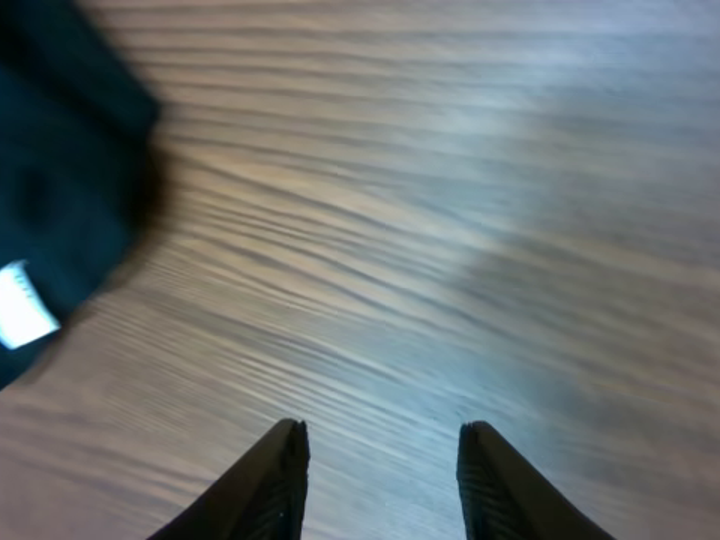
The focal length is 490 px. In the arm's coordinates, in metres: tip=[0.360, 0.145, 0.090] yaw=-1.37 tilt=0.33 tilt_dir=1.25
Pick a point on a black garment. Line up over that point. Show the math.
Black garment: at (30, 111)
Spot straight below the gripper: (456, 295)
Gap right in the picture ≈ -0.163 m
Gap up in the picture ≈ 0.068 m
Picture right, in the arm's axes = (cos(yaw), sin(yaw)) = (cos(-1.37), sin(-1.37)) = (0.199, -0.980)
Picture up, in the arm's axes = (-sin(yaw), cos(yaw)) = (0.980, 0.199)
Move = gap right × picture right + gap up × picture up = -0.163 × (0.199, -0.980) + 0.068 × (0.980, 0.199) = (0.034, 0.173) m
Goal = tip + move = (0.360, 0.145) + (0.034, 0.173) = (0.394, 0.318) m
Length of the move = √(0.034² + 0.173²) = 0.176 m
Lined up already (within 0.02 m)? 0.176 ≥ 0.02, so no
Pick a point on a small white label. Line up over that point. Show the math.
Small white label: at (20, 321)
Spot straight below the gripper: (456, 295)
Gap right in the picture ≈ -0.204 m
Gap up in the picture ≈ -0.027 m
Picture right, in the arm's axes = (cos(yaw), sin(yaw)) = (cos(-1.37), sin(-1.37)) = (0.199, -0.980)
Picture up, in the arm's axes = (-sin(yaw), cos(yaw)) = (0.980, 0.199)
Move = gap right × picture right + gap up × picture up = -0.204 × (0.199, -0.980) + (-0.027) × (0.980, 0.199) = (-0.067, 0.195) m
Goal = tip + move = (0.360, 0.145) + (-0.067, 0.195) = (0.293, 0.340) m
Length of the move = √((-0.067)² + 0.195²) = 0.206 m
Lined up already (within 0.02 m)? 0.206 ≥ 0.02, so no
